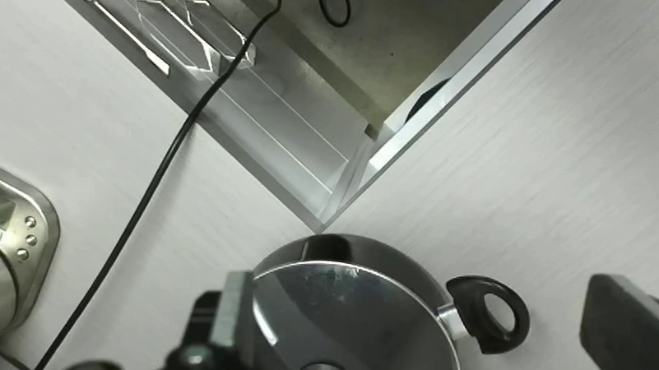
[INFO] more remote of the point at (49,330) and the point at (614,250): The point at (49,330).
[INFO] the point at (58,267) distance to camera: 73 cm.
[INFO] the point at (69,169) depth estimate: 68 cm.
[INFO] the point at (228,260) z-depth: 68 cm.
